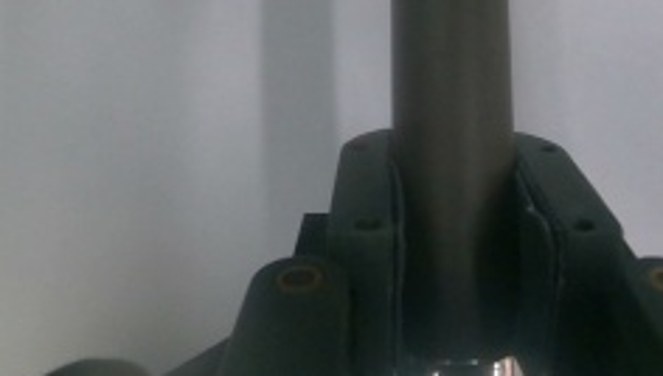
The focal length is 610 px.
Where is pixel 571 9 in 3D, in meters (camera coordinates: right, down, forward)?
(0.073, -0.054, 0.177)

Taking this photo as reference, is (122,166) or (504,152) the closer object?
(504,152)

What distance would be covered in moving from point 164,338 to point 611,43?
5.89 inches

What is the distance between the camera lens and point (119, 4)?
161 mm

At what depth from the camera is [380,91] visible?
0.167 m

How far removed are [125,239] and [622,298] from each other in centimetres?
12.2

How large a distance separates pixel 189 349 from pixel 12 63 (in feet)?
0.270

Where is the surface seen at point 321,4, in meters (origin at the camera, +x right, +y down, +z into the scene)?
(-0.003, -0.051, 0.168)

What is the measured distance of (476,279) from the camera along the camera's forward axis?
0.074 m

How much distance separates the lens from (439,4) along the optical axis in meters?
0.080

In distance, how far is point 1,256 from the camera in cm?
14.9

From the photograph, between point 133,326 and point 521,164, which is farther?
point 133,326

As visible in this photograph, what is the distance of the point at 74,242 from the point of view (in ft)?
0.498

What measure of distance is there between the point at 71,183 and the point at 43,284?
0.94 inches

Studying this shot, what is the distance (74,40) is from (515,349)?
0.133m

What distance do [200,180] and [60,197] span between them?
3.2 centimetres

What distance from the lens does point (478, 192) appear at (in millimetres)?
76

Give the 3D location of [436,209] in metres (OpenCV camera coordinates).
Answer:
(0.013, 0.003, 0.076)

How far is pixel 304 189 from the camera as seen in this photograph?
0.160m

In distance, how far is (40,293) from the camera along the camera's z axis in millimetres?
150

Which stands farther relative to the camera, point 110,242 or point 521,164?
point 110,242
